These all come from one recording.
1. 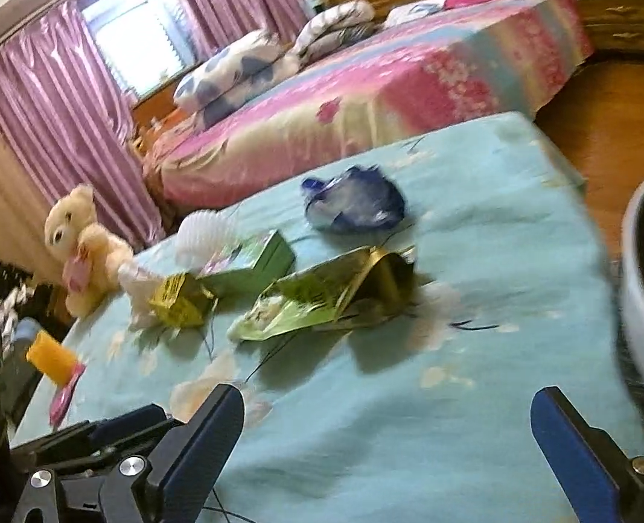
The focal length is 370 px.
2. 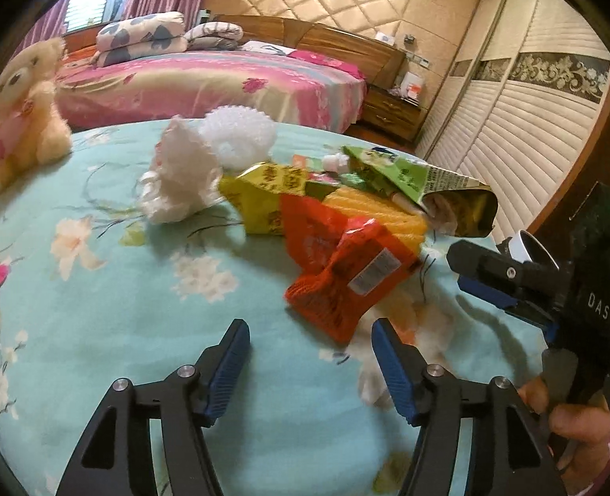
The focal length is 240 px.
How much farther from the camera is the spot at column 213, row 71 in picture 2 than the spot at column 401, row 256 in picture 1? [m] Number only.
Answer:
0.360
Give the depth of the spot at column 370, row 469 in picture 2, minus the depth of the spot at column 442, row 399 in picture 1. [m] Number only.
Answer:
-0.062
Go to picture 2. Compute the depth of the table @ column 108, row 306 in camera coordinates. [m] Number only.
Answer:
0.108
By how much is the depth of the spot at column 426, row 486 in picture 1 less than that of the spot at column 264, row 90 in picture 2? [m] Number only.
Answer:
0.412
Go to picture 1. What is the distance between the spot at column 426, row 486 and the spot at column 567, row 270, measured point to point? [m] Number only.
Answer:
0.122
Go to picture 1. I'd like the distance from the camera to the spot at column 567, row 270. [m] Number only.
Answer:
0.156
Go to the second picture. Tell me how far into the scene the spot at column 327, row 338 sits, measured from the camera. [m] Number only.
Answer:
0.136
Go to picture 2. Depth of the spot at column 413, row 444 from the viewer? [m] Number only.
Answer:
0.097
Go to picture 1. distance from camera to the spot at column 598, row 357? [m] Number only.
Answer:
0.117
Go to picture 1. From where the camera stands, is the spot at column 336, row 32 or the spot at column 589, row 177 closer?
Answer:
spot at column 589, row 177
